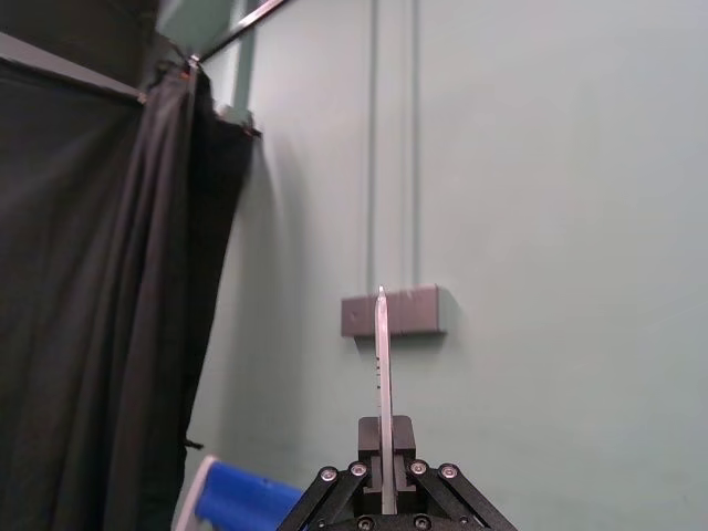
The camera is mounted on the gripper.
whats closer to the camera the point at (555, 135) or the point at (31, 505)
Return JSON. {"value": "point at (555, 135)"}
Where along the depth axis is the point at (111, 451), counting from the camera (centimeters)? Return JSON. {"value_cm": 93.4}
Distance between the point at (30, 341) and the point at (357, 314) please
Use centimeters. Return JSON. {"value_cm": 81.1}
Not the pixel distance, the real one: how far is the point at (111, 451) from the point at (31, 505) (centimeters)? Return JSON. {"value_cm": 24.4}
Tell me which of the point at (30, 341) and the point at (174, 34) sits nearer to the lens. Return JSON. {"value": "point at (30, 341)"}
